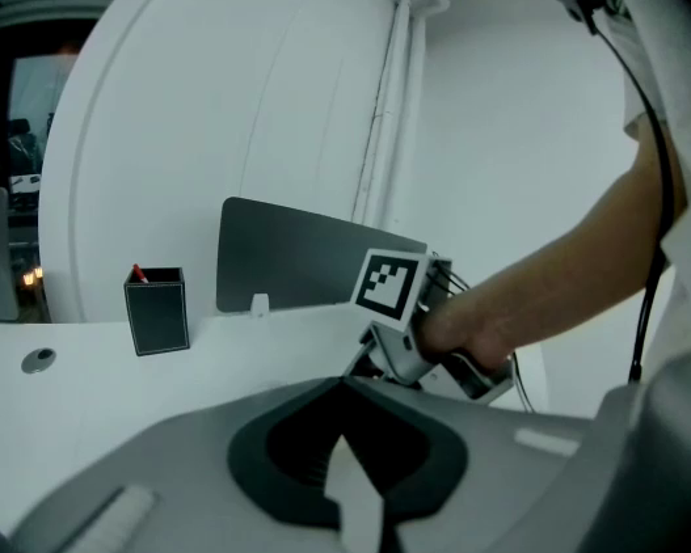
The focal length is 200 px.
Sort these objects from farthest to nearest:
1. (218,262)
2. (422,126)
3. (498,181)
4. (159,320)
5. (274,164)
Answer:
(422,126)
(498,181)
(274,164)
(218,262)
(159,320)

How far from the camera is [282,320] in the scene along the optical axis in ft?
1.41

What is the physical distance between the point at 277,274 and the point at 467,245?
830mm

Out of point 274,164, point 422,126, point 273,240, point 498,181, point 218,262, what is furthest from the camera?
point 422,126

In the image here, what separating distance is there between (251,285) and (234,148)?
409 mm

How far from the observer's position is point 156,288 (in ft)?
0.67

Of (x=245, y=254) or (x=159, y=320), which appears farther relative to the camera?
(x=245, y=254)

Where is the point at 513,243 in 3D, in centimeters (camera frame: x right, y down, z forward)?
(71.5, -14.2, 70.5)

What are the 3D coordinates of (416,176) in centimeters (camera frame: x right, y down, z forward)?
(37.6, -52.7, 95.5)

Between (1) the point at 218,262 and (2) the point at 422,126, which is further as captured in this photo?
(2) the point at 422,126

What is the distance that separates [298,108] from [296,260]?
547 mm

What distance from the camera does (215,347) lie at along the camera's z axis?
0.927 feet

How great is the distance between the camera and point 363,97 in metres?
0.70

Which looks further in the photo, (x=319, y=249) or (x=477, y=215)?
(x=477, y=215)

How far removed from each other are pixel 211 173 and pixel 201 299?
0.37 meters

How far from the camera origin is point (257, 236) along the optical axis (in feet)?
1.20

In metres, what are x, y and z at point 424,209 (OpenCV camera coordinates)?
(0.400, -0.341, 0.946)

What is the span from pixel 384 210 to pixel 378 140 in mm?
331

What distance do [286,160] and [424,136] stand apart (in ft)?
2.60

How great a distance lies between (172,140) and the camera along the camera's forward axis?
0.34 m

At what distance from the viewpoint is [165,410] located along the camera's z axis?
15.0 centimetres

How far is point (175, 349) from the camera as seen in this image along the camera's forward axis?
0.784ft

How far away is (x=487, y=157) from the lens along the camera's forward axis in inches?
29.20
